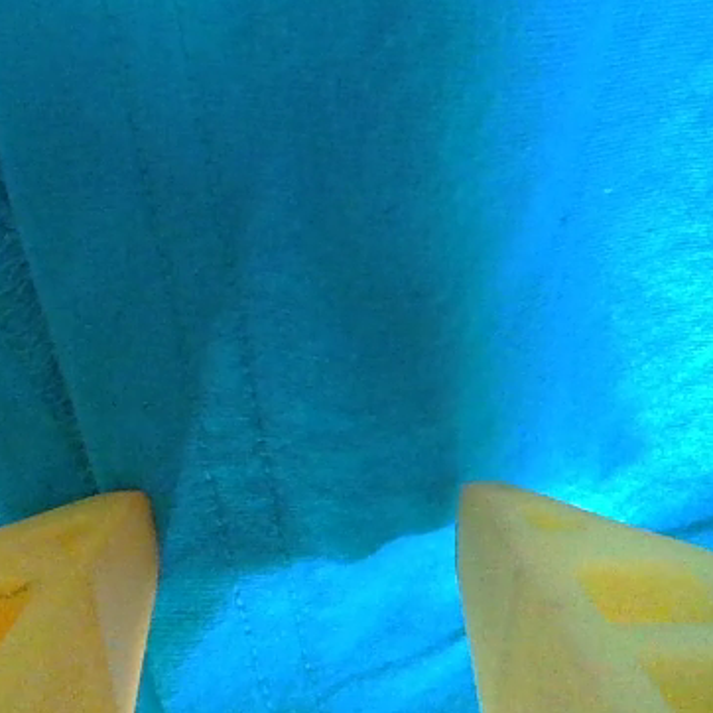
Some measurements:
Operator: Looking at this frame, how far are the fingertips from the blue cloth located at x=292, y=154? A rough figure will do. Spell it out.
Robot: Forty-five millimetres.
